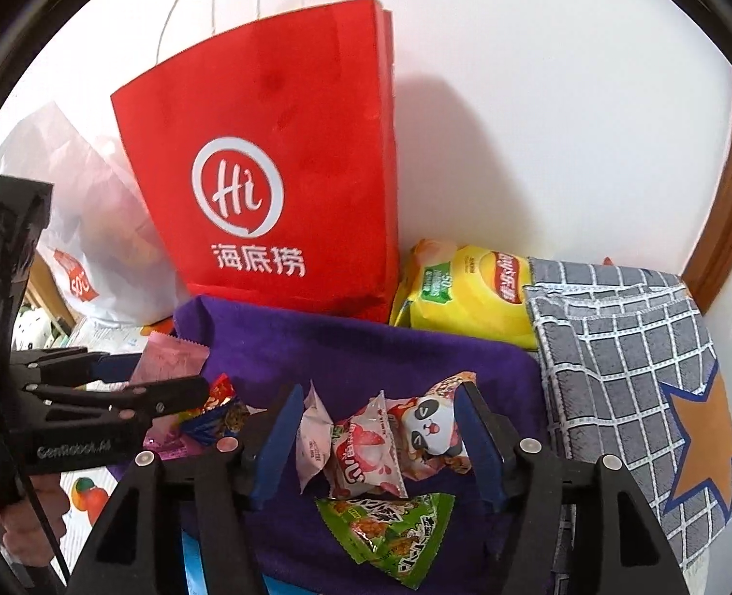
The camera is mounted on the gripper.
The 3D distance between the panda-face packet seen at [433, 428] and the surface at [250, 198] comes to 0.196 m.
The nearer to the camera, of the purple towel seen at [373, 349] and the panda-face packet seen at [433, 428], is the panda-face packet.
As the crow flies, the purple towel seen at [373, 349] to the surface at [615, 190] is 0.324 m.
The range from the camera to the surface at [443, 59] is 0.199 m.
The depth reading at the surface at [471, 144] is 0.251 m.
